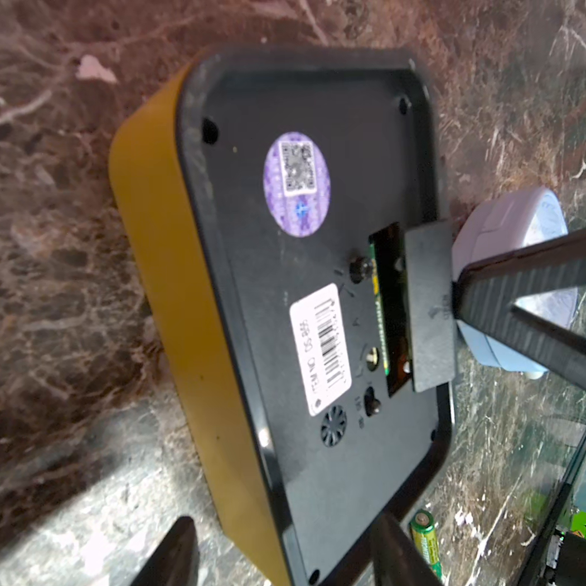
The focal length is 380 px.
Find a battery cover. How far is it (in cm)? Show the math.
Pixel: (429, 304)
Endpoints: (427, 223), (433, 387)
Apparent size = √((433 - 427)² + (387 - 223)²) = 164 px
Physical size ≈ 5.2 cm
Distance = focal length × physical size / apparent size = 380 × 5.2 / 164 = 12.0 cm
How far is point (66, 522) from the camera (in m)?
0.100
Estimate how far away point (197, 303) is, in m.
0.085
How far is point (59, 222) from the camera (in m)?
0.092
